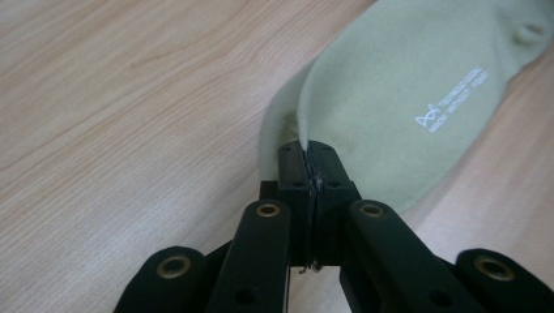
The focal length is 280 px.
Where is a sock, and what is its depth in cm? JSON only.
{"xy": [392, 111], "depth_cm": 13.1}
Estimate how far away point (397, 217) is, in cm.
7.1
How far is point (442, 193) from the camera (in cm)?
14.4
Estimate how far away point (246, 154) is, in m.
0.150
